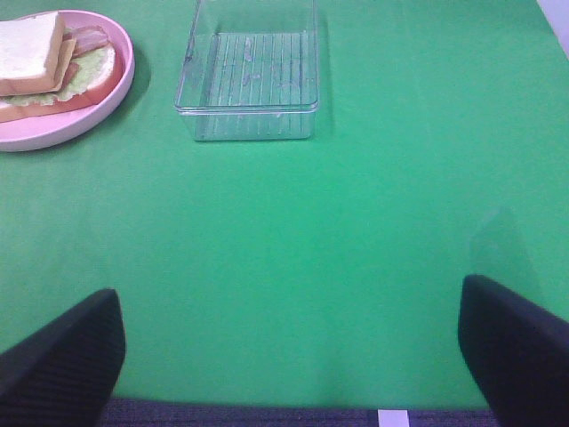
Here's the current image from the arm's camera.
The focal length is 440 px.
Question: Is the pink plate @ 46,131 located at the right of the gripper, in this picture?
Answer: Nope

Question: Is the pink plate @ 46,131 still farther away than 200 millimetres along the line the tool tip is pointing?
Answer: Yep

